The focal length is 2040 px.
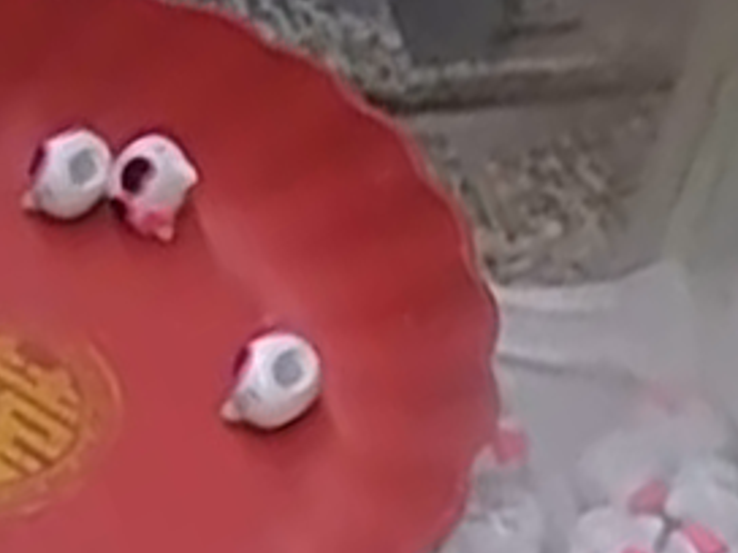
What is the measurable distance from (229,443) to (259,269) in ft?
0.209

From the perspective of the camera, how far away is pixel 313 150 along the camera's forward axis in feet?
1.884

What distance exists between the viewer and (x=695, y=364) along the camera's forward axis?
1.833 feet

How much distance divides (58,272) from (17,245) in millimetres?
14

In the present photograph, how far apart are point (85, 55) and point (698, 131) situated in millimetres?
175

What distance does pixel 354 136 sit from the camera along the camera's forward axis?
1.862 feet

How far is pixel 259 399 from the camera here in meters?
0.529

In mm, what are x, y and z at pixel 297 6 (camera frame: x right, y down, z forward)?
(-23, -88, 664)

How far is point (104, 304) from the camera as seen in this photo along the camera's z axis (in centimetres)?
58.3

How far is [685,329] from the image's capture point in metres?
0.568

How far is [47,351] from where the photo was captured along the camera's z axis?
553 millimetres

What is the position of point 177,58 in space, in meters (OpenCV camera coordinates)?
(-0.055, -0.063, 0.585)

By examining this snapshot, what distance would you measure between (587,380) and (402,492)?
0.088 m

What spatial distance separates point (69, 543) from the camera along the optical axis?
511 mm

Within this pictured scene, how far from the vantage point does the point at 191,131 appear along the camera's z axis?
0.584 m

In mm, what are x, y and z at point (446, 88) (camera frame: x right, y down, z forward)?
(24, -60, 651)

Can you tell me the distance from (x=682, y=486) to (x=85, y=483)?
15.1 centimetres
